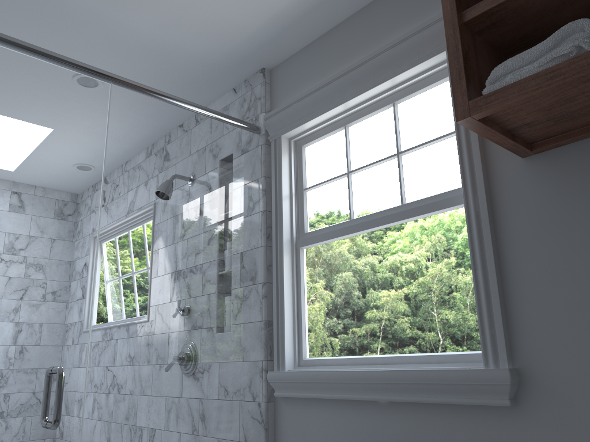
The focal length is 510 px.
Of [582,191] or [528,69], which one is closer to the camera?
[528,69]

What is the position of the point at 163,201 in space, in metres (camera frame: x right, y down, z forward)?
(-1.58, -0.23, 6.12)

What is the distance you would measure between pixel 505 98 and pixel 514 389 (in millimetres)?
767

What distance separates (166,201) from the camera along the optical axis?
6.11m

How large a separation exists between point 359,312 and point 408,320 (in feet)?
4.38

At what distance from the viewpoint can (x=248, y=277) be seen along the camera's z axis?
219 inches

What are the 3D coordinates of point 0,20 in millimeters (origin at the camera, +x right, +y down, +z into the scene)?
(-1213, -826, 2103)

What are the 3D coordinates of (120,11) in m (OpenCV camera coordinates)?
(-0.71, -0.85, 2.07)

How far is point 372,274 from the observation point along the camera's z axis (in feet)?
47.2

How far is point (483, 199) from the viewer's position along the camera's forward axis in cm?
151

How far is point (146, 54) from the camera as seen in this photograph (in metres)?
2.36

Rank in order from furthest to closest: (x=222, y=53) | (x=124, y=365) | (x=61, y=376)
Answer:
(x=124, y=365)
(x=222, y=53)
(x=61, y=376)

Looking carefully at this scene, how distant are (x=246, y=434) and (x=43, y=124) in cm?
411

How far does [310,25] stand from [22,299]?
16.0 ft

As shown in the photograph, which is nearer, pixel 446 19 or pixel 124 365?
pixel 446 19

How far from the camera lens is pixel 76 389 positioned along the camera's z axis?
5195 mm

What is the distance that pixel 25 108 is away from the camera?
5695mm

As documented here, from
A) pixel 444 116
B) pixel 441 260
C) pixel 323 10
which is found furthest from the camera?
pixel 441 260

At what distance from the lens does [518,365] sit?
54.3 inches

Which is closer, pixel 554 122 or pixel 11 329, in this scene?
pixel 554 122

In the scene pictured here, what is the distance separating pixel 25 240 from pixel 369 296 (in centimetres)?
990

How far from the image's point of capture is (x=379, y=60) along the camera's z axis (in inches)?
74.3

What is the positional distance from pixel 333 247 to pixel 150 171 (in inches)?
362
